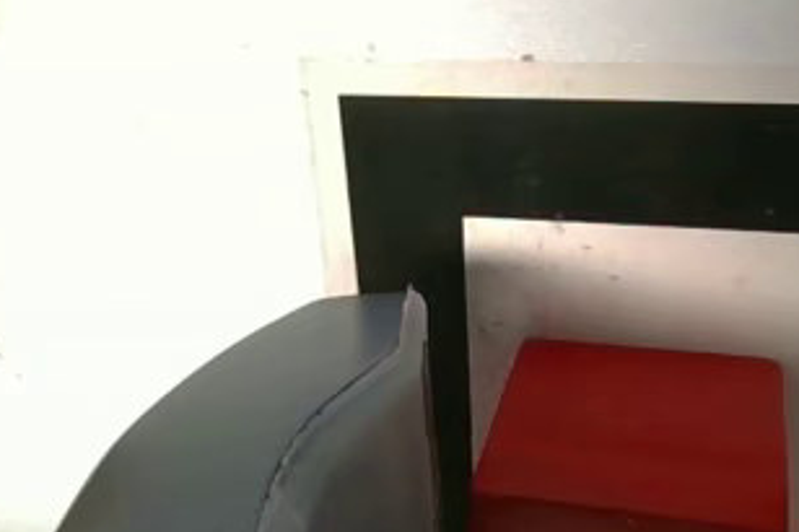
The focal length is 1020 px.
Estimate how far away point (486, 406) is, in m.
0.173
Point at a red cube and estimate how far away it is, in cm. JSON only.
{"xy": [631, 486], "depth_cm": 13.1}
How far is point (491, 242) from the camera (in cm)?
15.6
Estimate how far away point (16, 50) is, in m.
0.159
